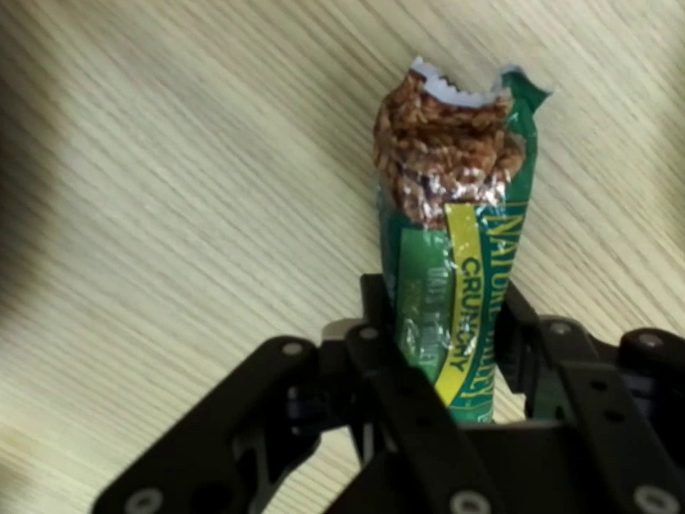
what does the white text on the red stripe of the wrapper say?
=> The stripe is yellow, not red, and its dark text says CRUNCHY.
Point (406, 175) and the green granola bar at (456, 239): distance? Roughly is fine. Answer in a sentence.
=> Point (406, 175) and the green granola bar at (456, 239) sit about 20 mm from each other.
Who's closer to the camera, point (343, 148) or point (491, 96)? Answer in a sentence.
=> In the comparison between point (343, 148) and point (491, 96), the closer to the camera is point (491, 96).
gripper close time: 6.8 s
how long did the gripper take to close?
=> The gripper took 6.8 s to close.
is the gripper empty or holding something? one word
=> holding
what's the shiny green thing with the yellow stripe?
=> a granola bar
